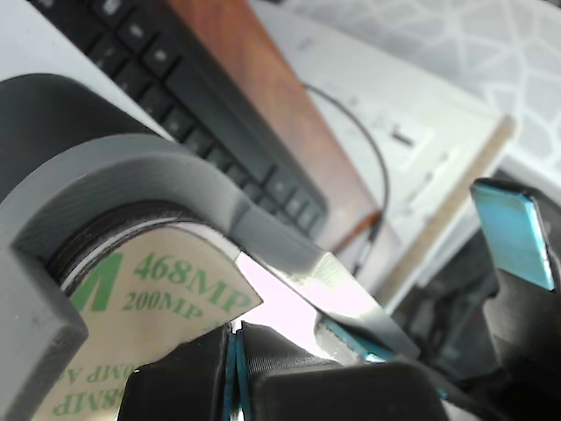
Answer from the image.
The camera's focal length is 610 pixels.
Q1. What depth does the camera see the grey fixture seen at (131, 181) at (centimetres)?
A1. 10.0 cm

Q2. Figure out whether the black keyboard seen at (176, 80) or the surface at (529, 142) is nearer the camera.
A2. the black keyboard seen at (176, 80)

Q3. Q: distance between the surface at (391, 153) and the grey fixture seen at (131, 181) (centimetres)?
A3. 159.5 cm

